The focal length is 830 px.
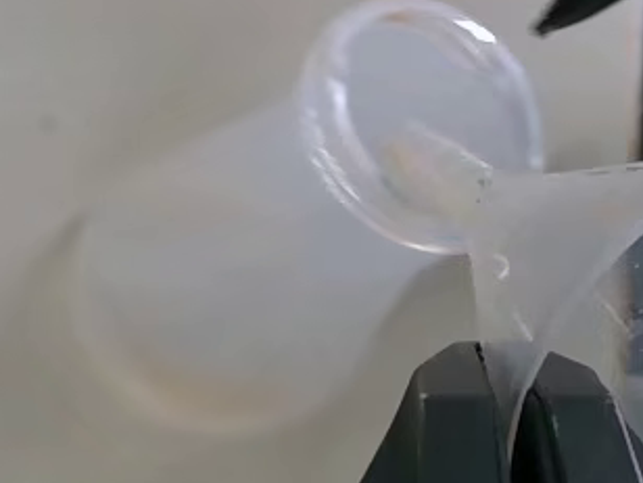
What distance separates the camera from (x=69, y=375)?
0.227 m

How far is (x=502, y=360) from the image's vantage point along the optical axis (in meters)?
0.083

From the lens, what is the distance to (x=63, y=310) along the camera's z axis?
231 mm

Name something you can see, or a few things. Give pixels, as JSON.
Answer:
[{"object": "bottle", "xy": [280, 281]}]

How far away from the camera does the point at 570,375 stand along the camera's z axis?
76 millimetres

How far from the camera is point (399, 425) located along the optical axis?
2.90 inches

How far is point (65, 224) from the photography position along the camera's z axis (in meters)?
0.237
